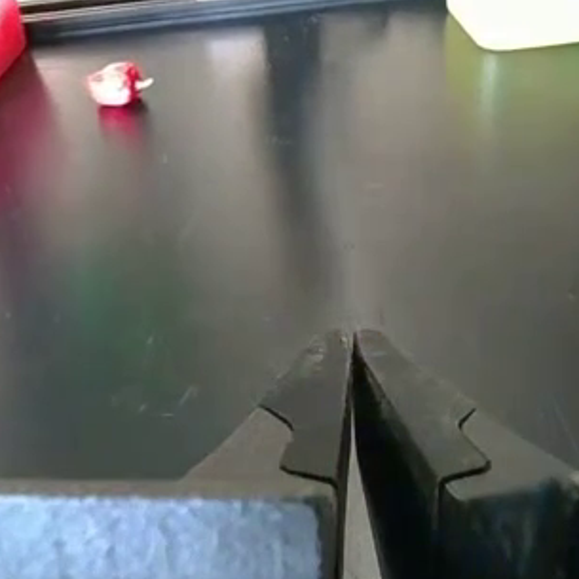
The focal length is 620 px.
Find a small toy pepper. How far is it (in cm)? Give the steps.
Location: (114, 84)
Edge pixels: (88, 84), (150, 84)
Span in pixels = 150 - 88 = 62 px
Actual span ~ 4.3 cm
Depth = focal length * actual span / span in pixels = 620 * 4.3 / 62 = 43.0 cm
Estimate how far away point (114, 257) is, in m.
0.297
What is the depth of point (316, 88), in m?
0.423
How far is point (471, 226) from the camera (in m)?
0.291
